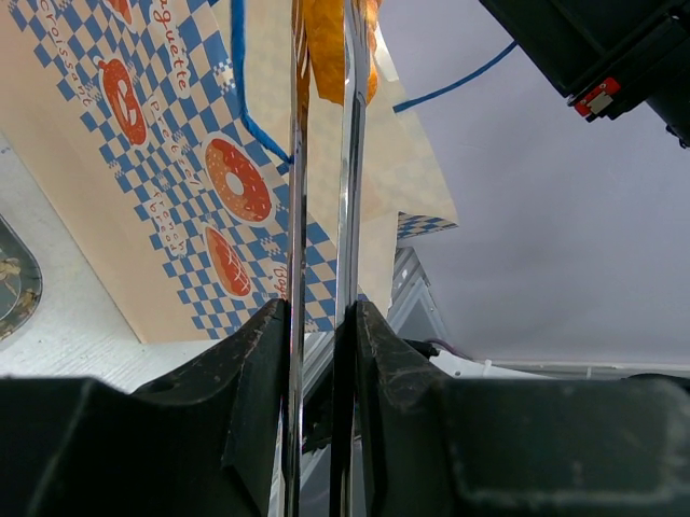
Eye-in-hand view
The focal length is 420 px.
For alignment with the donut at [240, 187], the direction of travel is left.
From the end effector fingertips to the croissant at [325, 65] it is seventy-nine millimetres.
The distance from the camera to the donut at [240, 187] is two hundred forty-five millimetres.
